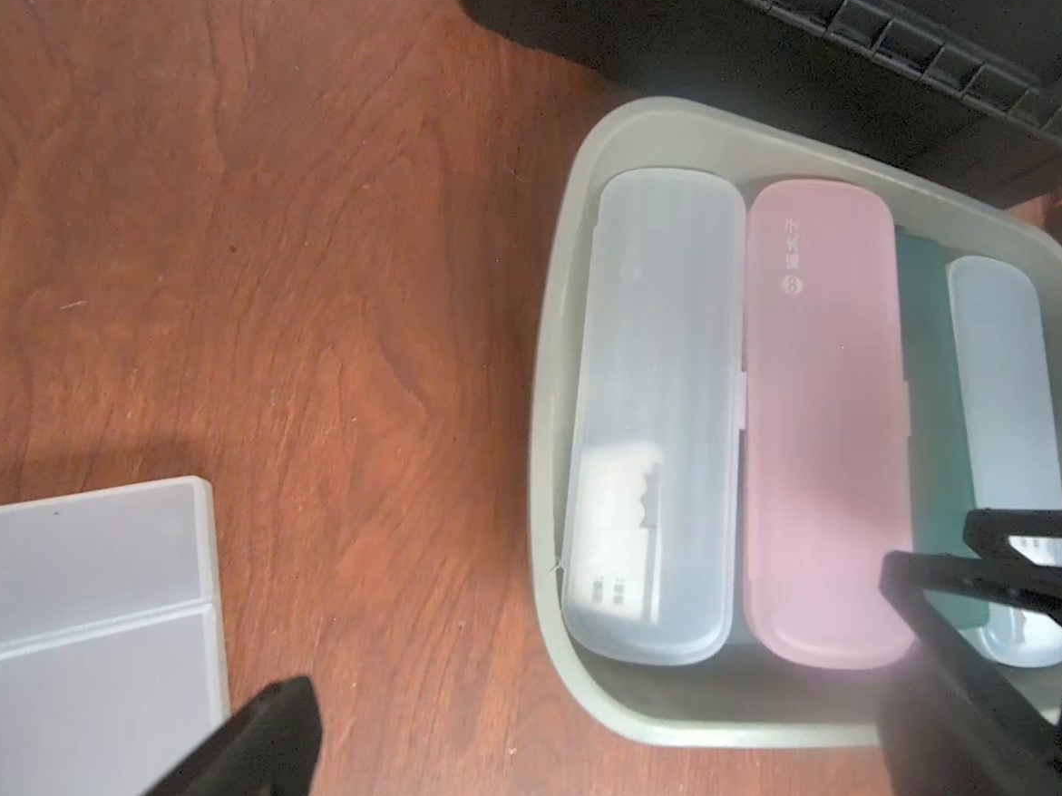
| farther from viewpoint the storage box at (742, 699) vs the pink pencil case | the pink pencil case |
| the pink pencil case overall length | 22.3 centimetres |
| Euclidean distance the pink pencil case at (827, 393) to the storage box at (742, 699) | 13.5 centimetres |
